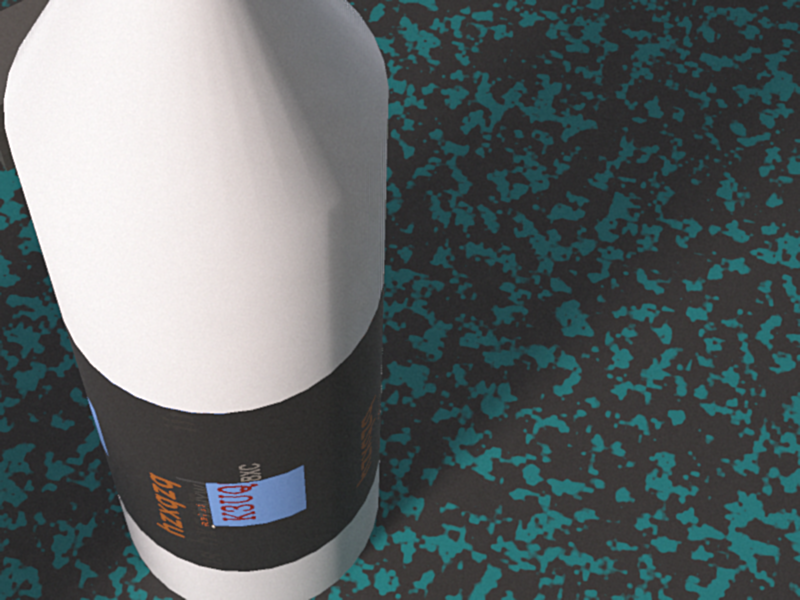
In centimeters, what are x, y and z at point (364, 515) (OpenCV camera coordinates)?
(-1.2, 7.1, 56.2)

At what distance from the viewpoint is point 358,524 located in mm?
561

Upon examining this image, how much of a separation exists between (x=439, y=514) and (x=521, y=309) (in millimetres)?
87

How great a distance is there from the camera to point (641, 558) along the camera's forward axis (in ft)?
1.928

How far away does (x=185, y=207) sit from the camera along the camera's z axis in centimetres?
36.6

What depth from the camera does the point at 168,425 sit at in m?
0.450

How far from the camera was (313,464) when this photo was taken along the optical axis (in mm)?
486

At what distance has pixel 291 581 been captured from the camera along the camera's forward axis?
1.825 ft

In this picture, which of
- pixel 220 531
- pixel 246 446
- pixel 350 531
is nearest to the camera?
pixel 246 446

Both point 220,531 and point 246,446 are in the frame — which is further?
point 220,531

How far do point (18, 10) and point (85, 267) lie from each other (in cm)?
28.6

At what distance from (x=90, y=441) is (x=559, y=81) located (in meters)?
0.236

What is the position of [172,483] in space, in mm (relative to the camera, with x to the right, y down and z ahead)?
(-65, 52, 486)

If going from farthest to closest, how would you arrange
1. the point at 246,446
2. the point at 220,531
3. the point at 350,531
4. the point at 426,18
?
the point at 426,18 > the point at 350,531 > the point at 220,531 > the point at 246,446

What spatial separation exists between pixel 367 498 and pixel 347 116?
206mm

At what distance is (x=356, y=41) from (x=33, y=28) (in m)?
0.073

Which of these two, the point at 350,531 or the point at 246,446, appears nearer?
the point at 246,446

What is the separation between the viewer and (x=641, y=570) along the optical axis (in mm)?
585

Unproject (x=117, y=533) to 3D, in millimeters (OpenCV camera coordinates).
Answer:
(-97, 80, 588)

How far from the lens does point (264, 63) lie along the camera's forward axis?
0.355 meters

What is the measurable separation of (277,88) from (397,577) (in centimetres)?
26.4

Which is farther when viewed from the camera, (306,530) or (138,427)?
(306,530)

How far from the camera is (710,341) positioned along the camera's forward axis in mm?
630
